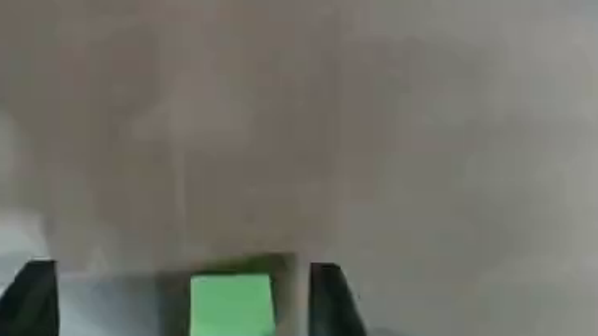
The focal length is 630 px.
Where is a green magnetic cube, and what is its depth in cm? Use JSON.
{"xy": [233, 309], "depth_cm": 14.4}
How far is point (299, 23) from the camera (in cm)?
13.7
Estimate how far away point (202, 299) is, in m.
0.146
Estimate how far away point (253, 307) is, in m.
0.144
